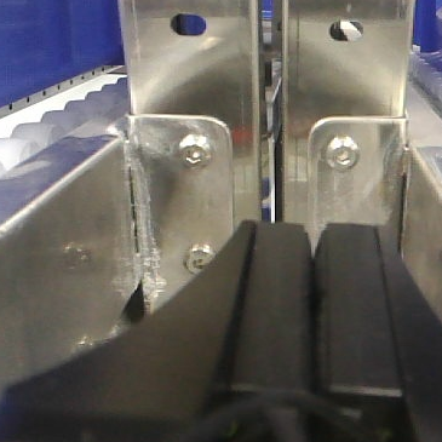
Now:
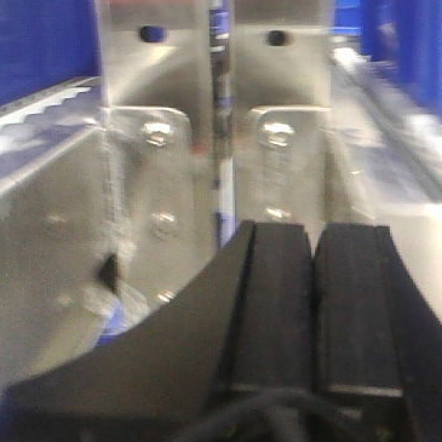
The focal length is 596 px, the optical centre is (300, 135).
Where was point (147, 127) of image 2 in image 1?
[179, 140]
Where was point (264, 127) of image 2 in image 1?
[323, 142]
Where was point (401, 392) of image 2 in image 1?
on the gripper
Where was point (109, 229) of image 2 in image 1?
[133, 260]
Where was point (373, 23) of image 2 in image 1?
[433, 9]
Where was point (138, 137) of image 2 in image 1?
[168, 152]
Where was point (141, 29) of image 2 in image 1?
[173, 18]
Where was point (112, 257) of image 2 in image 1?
[136, 293]
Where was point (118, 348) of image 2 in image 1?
on the gripper
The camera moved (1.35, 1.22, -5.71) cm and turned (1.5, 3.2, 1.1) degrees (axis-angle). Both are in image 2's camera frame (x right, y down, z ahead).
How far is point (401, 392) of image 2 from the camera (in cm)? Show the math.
Match in image 1: it moves with the camera, so can't triangulate
Depth ≈ 6.9 cm
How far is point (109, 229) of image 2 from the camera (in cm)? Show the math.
Match in image 1: (133, 260)
Lens distortion: small
With the camera's turn undone = (133, 260) rotated by (-1.5, -3.2, -1.1) degrees = (98, 282)
Shift in y = 282 - 229 = 53 px
Pixels from centre = 282 - 135 = 147 px
Depth = (focal length * move down - pixels from centre * move ahead) / shift = (596 * 1.22 - 147 * (-5.71)) / 53 = (727.12 - (-839.37)) / 53 = 1566.49 / 53 = 29.6 cm
